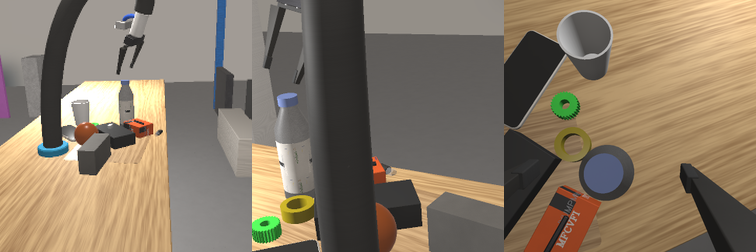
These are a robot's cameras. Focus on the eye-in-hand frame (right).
Question: How distant is the gear @ (562, 101) from the gripper fingertips?
Answer: It's 224 millimetres.

Question: Camera view: the phone @ (521, 80) left or right of the gripper?
Answer: Looks like left.

Question: With 100 millimetres more along my pointing direction, would I still be short of the phone @ (521, 80)? Write 1 for yes and 0 for no.
Answer: 1

Question: How much reach is still needed along the approach axis to get level with the roll of tape @ (562, 140)?
Answer: About 174 millimetres.

Question: Which lies nearer to the arm's fingertips, the box @ (574, 227) or the cup @ (586, 42)?
Answer: Closer one's the box.

Question: The bottle @ (606, 173) and the driver bit @ (556, 234), which one is more close to the robot fingers?
Answer: That's the bottle.

Question: For the gripper to line up with the phone @ (521, 80), what vertical move in the gripper's frame is needed?
Answer: Should be 52 millimetres up.

